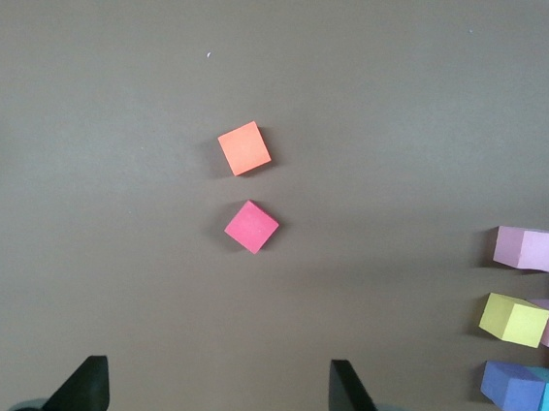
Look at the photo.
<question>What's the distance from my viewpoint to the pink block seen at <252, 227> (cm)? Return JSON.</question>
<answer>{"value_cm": 57.0}</answer>
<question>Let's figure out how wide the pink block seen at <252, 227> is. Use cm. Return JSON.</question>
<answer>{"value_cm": 6.0}</answer>
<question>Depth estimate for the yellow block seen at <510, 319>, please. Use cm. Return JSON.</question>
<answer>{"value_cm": 58.8}</answer>
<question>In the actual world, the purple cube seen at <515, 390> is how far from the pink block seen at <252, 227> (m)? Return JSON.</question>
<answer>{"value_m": 0.505}</answer>
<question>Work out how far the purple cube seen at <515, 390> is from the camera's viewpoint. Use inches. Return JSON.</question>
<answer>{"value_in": 23.9}</answer>
